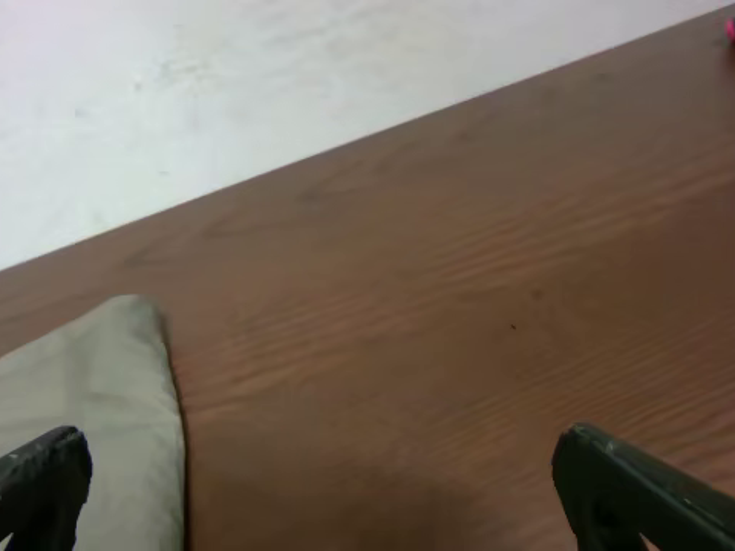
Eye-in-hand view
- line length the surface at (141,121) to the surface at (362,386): 39.5 cm
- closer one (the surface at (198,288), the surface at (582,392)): the surface at (582,392)
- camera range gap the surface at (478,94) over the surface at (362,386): 36.9 cm
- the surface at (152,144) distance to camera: 53.5 cm
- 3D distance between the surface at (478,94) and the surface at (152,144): 42.9 cm
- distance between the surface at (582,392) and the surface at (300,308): 20.3 cm
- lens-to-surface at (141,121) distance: 52.0 cm
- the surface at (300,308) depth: 38.9 cm
